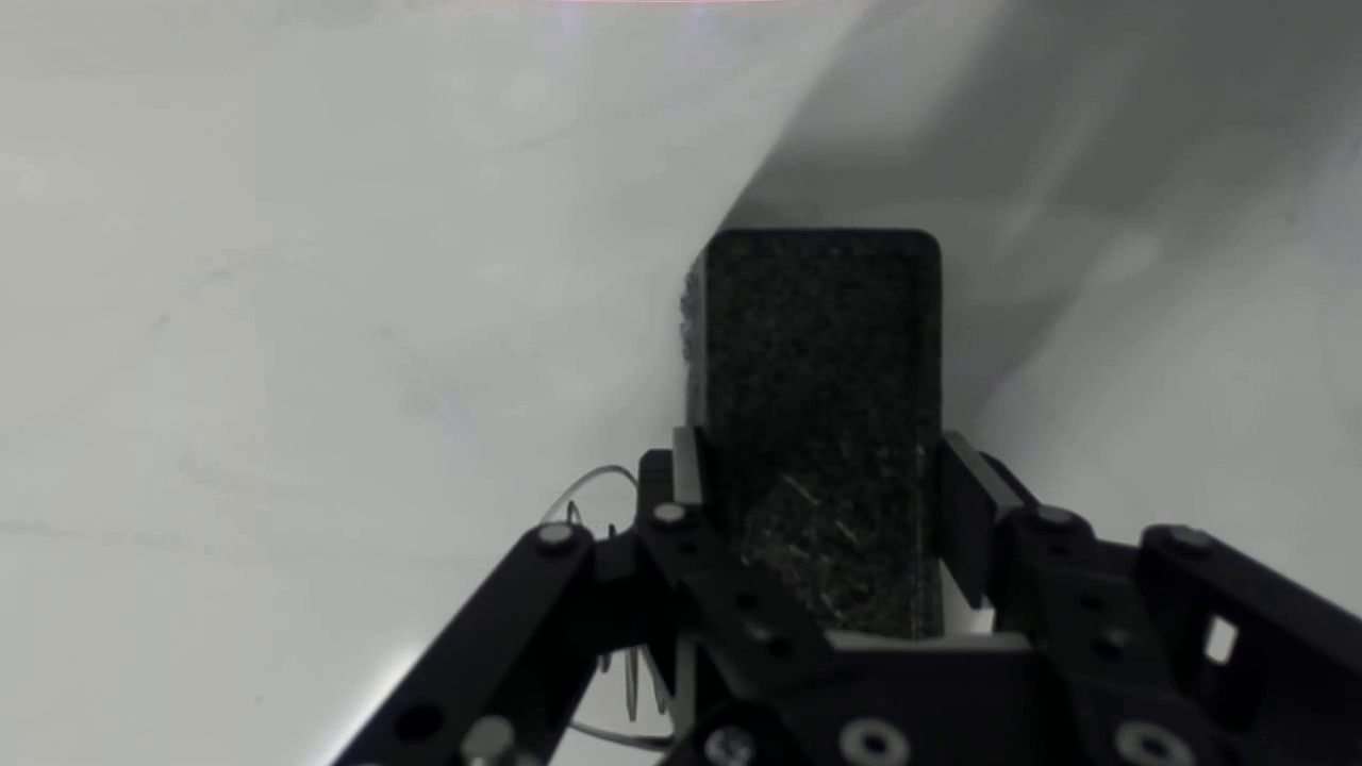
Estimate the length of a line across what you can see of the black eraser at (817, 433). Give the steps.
Real size ≈ 5.0 cm
Edge pixels: (702, 433), (938, 433)
Size in the image = 938 − 702 = 236 px
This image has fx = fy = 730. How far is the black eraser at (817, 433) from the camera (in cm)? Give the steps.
Distance from the camera = focal length × real size ÷ size in the image = 730 × 5.0 ÷ 236 = 15.5 cm
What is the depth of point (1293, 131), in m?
0.21
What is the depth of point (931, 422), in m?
0.15
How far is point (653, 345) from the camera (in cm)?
18.0
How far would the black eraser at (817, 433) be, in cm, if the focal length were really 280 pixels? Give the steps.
Distance from the camera = focal length × real size ÷ size in the image = 280 × 5.0 ÷ 236 = 5.9 cm
